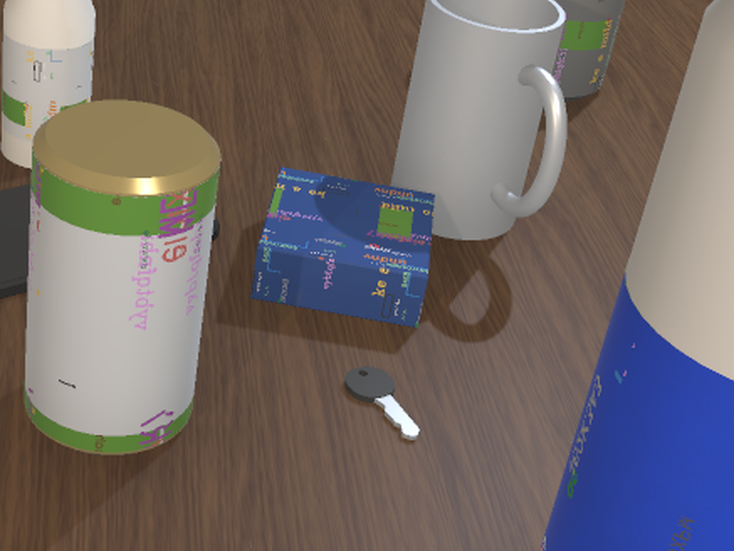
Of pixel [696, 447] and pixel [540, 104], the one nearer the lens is pixel [696, 447].
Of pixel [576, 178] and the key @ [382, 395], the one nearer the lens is the key @ [382, 395].
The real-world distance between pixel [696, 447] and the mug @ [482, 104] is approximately 13 inches.
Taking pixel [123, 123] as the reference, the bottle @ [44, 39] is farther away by 7 inches.
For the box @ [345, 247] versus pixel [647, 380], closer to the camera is pixel [647, 380].
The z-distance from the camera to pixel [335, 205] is 26 inches.
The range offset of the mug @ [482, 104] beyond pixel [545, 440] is 3 inches.
